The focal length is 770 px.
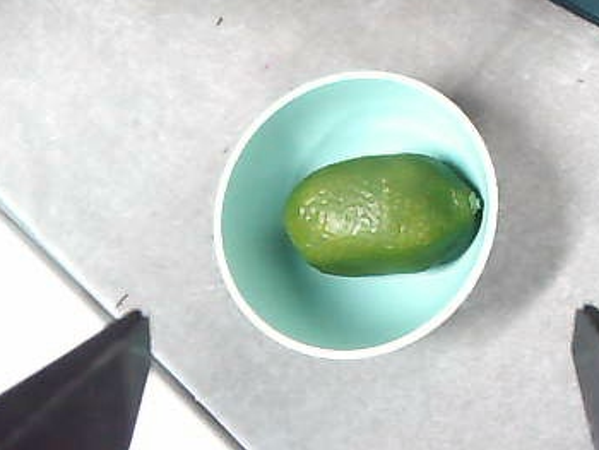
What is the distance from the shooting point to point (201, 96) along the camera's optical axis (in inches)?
16.58

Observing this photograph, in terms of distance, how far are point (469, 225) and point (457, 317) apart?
0.049 m

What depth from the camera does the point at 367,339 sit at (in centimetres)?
31.3

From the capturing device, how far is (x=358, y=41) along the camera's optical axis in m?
0.394

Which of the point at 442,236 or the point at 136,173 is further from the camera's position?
the point at 136,173

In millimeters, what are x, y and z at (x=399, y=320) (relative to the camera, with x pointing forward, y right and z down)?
(327, 42, 40)

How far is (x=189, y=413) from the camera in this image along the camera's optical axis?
38.0 cm

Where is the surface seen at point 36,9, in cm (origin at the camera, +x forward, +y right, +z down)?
(47.9, -16.1, -13.3)

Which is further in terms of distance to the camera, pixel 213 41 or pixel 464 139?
pixel 213 41

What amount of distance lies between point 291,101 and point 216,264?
100mm

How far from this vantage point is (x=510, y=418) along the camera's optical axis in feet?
1.070

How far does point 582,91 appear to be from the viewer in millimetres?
345

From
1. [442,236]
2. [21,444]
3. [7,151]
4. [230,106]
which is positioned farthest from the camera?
[7,151]

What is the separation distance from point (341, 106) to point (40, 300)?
0.644 ft

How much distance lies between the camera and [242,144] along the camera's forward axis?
1.115ft

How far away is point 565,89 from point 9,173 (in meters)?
0.309

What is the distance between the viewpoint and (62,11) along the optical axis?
472 mm

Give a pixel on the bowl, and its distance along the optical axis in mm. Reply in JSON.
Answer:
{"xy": [271, 168], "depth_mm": 355}
